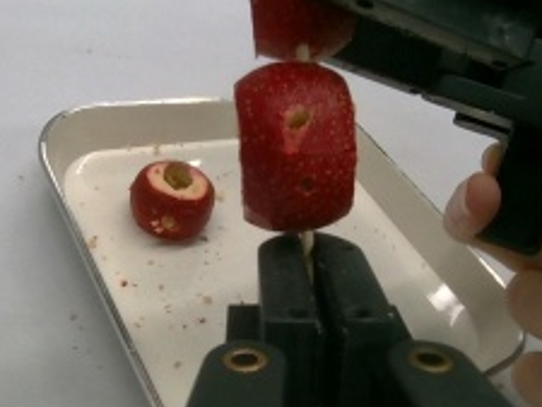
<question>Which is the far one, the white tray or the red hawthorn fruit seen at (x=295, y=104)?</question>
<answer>white tray</answer>
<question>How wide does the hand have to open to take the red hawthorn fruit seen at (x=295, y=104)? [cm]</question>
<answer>1.9</answer>
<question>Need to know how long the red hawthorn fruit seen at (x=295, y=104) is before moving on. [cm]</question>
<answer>2.8</answer>
